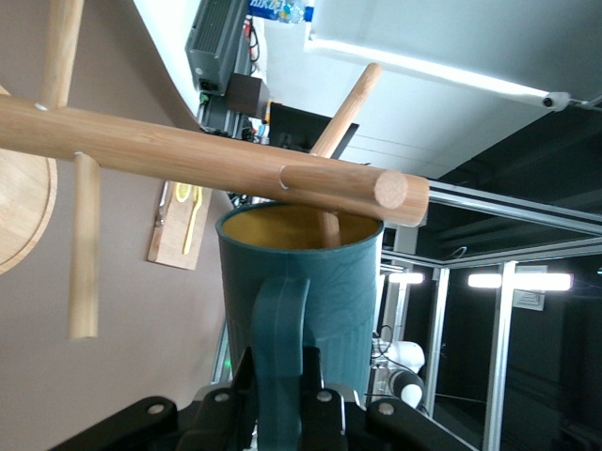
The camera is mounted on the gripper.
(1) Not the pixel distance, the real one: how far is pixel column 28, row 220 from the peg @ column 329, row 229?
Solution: In the real scene, pixel column 28, row 220 and the peg @ column 329, row 229 are separated by 29cm, point to point.
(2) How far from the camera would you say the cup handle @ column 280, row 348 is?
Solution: The camera sees the cup handle @ column 280, row 348 at a depth of 12cm.
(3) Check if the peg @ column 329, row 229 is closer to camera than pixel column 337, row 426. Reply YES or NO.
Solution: NO
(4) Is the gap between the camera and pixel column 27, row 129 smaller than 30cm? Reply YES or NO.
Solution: YES
